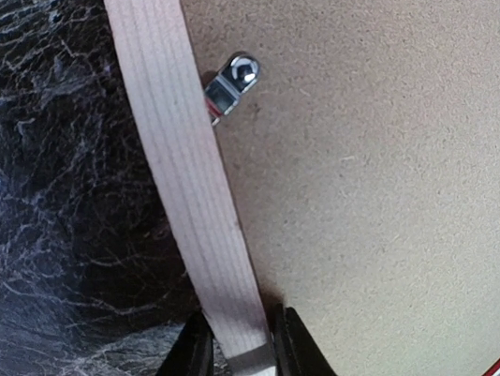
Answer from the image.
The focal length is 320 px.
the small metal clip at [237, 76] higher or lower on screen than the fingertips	higher
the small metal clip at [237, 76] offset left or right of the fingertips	left by 2 mm
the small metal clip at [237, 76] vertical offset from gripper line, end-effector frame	up by 72 mm
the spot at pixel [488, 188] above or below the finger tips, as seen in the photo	above
